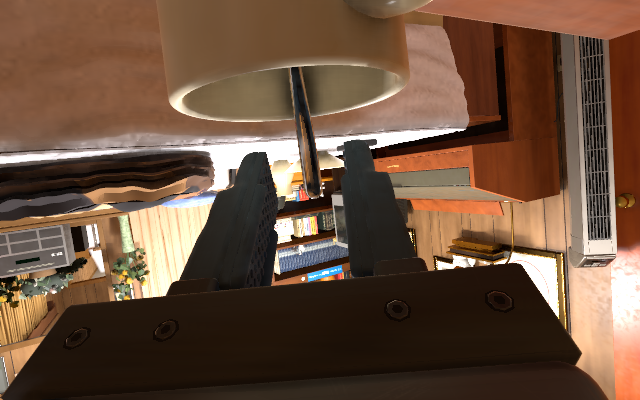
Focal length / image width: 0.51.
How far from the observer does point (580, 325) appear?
184.9 cm

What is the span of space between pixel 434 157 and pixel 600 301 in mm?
1154

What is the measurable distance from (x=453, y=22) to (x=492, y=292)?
1740 mm

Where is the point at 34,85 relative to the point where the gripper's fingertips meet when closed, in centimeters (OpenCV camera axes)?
(-48.3, -18.4, 42.1)

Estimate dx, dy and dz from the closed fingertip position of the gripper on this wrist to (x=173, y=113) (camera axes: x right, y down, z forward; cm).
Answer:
(-28.8, -16.1, 51.8)

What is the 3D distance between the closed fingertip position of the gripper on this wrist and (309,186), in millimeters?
18

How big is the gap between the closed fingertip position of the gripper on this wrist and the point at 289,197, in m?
2.902

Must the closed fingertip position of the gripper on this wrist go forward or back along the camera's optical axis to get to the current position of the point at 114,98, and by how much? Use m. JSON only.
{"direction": "forward", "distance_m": 0.472}

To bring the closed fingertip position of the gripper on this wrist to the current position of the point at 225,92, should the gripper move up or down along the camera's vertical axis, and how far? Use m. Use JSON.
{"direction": "up", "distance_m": 0.032}

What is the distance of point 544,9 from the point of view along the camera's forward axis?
0.988ft

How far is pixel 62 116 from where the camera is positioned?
590 millimetres

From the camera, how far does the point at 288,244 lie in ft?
10.432

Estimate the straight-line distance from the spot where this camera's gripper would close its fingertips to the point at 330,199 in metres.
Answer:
3.463

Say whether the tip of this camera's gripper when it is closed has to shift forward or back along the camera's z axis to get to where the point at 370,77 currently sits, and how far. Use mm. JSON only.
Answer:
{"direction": "back", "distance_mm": 18}

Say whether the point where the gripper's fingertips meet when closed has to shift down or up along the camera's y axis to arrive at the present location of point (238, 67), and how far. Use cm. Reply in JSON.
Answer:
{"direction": "up", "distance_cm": 1.9}

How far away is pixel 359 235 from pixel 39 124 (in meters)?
0.700

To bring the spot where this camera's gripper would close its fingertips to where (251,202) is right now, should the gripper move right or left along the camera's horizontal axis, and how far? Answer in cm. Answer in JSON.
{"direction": "left", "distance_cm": 1.8}

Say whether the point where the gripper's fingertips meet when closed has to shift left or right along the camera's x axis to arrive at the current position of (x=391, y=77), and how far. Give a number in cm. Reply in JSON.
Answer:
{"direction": "right", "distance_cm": 3.1}

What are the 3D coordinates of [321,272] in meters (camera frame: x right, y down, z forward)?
(0.015, 0.704, 3.260)

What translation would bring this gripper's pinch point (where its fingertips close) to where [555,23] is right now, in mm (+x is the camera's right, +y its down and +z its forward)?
(243, -166, 186)
